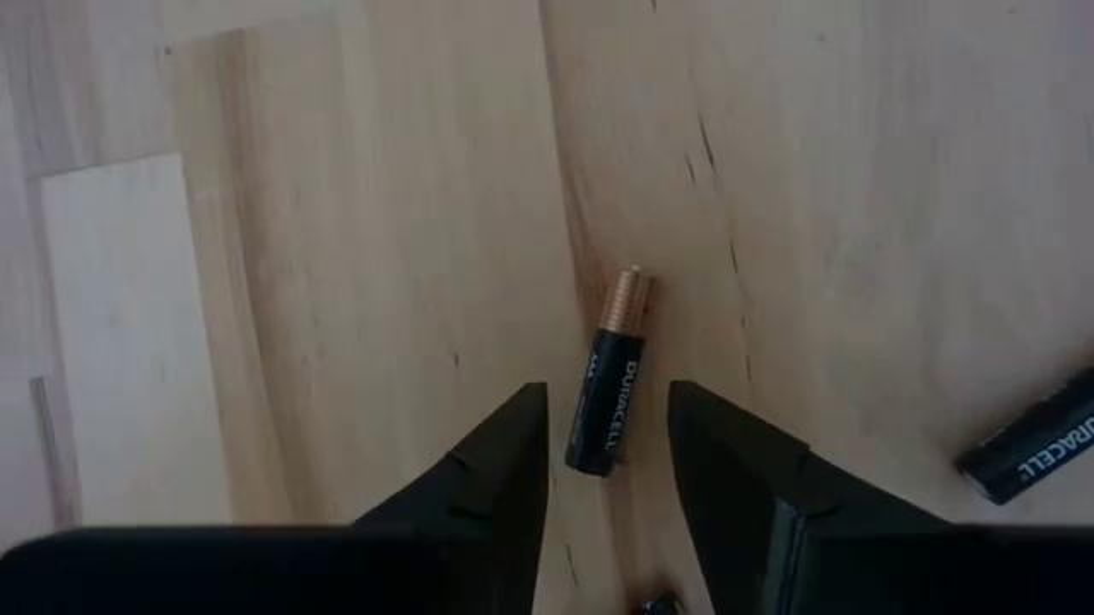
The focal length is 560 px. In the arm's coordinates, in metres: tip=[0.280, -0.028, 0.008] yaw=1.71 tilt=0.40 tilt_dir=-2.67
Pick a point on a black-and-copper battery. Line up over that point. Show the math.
Black-and-copper battery: pixel (617, 344)
Spot straight below the gripper: (603, 404)
Offset right in the image ~ 0.003 m
Offset up in the image ~ 0.013 m
Image right, in the arm's axes = (cos(yaw), sin(yaw)) = (cos(1.71), sin(1.71)) = (-0.139, 0.990)
Image up, in the arm's axes = (-sin(yaw), cos(yaw)) = (-0.990, -0.139)
Move = offset right * image right + offset up * image up = 0.003 * (-0.139, 0.990) + 0.013 * (-0.990, -0.139) = (-0.013, 0.001) m
New position = tip + move = (0.280, -0.028) + (-0.013, 0.001) = (0.267, -0.027) m
Distance to move = sqrt((-0.013)**2 + 0.001**2) = 0.013 m
Lined up already (within 0.02 m)? 0.013 < 0.02, so yes
